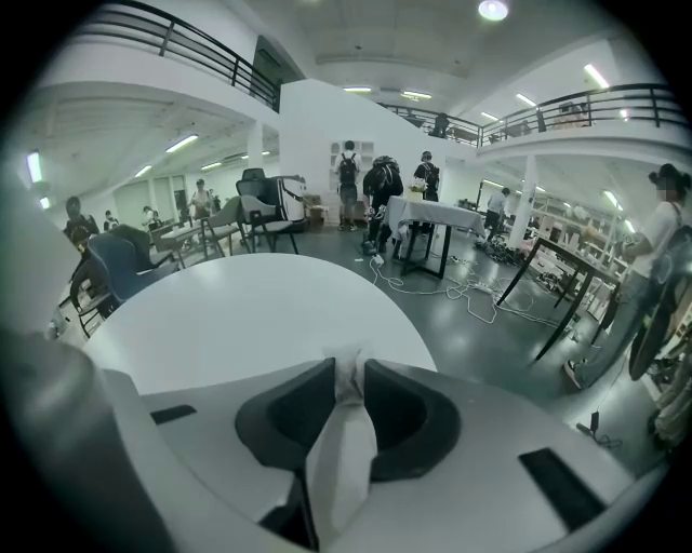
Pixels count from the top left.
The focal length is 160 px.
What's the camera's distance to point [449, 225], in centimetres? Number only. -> 126.7
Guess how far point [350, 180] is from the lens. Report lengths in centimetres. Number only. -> 279.4
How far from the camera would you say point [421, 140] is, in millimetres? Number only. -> 3064
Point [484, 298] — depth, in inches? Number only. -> 56.9
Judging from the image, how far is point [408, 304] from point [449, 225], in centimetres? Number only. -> 78.5
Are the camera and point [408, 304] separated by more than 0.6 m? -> yes
